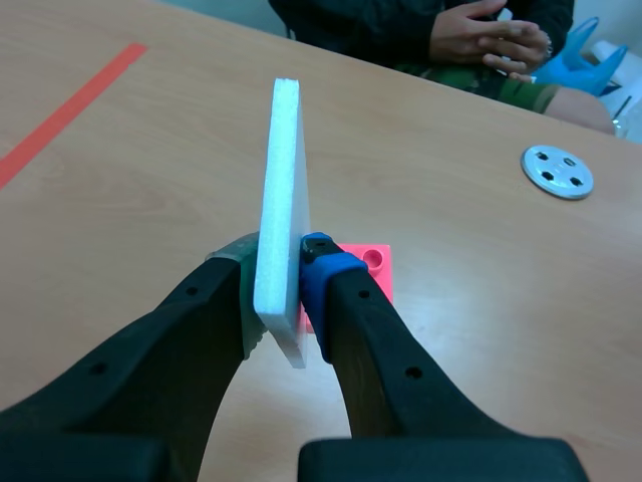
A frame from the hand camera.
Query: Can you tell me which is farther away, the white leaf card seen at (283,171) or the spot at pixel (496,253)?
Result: the spot at pixel (496,253)
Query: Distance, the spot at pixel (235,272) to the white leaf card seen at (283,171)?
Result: about 2.9 cm
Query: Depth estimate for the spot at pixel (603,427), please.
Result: about 26.4 cm
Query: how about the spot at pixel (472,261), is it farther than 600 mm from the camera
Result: no
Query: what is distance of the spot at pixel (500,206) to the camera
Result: about 36.5 cm
